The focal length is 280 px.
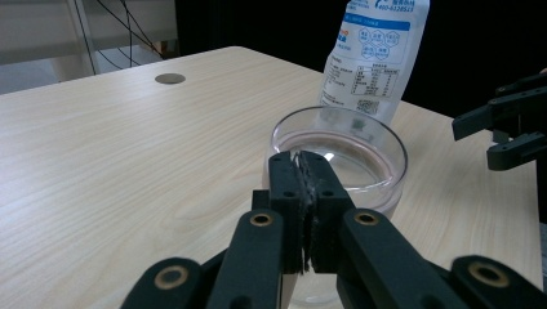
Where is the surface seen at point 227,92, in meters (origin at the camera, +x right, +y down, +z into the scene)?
(-0.075, -0.102, 0.454)

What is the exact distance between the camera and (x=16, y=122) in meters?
0.322

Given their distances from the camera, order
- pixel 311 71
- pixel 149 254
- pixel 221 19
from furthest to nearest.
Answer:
pixel 221 19 → pixel 311 71 → pixel 149 254

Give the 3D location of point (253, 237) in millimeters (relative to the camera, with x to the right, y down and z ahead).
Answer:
(-5, 19, 65)

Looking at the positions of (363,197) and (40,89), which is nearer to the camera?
(363,197)

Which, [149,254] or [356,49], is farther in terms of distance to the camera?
[356,49]

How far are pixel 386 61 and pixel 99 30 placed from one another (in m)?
1.556

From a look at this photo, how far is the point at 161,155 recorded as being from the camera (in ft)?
0.993

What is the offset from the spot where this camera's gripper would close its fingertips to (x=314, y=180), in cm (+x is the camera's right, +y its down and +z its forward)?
(0.3, 0.1, -2.5)

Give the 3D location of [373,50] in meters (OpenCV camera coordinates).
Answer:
(0.089, -0.093, 0.249)

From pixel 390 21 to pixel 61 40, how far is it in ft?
5.012

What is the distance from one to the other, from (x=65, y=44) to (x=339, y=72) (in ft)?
4.932

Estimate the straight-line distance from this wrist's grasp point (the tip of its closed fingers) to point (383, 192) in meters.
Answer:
0.041

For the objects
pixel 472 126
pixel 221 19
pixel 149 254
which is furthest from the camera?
pixel 221 19

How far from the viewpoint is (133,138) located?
12.66 inches

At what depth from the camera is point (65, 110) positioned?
1.170ft

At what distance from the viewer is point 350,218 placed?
0.238 ft

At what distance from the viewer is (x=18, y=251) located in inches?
7.80

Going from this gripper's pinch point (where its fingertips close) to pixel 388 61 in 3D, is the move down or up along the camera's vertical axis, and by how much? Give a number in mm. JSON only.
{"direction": "up", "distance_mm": 92}

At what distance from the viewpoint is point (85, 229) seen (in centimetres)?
21.8

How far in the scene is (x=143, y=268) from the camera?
7.81 inches

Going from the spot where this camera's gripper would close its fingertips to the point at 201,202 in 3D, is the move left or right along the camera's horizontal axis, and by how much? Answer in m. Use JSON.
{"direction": "left", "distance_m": 0.075}

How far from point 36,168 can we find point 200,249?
7.42 inches

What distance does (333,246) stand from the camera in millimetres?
82

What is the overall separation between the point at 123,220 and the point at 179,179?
0.063m

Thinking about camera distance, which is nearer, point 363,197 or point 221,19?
point 363,197

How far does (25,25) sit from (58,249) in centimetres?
141.5
